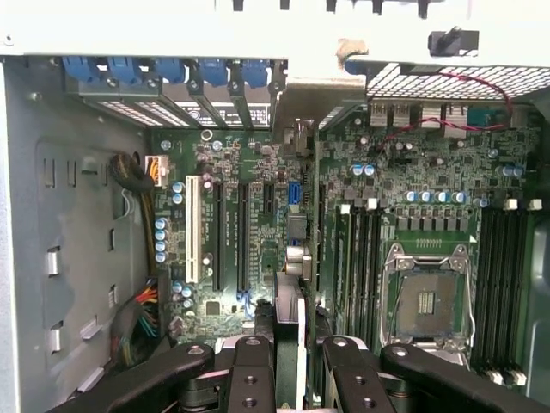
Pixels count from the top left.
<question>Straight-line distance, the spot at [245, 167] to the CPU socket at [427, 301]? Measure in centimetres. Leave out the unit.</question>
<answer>19.2</answer>
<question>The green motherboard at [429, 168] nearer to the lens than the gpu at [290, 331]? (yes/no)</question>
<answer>no</answer>
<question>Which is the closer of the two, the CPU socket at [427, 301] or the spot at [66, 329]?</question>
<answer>spot at [66, 329]</answer>
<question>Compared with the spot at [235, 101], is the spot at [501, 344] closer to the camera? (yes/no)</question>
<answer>no</answer>
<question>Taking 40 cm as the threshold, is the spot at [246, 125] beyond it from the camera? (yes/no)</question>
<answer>no</answer>
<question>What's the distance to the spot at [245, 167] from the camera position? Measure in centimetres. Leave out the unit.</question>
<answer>27.9</answer>
